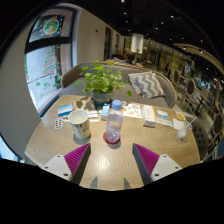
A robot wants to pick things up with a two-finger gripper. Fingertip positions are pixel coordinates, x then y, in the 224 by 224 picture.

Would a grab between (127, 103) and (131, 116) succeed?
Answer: No

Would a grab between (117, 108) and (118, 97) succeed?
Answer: No

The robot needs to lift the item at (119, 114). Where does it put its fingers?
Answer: [[107, 107], [124, 113]]

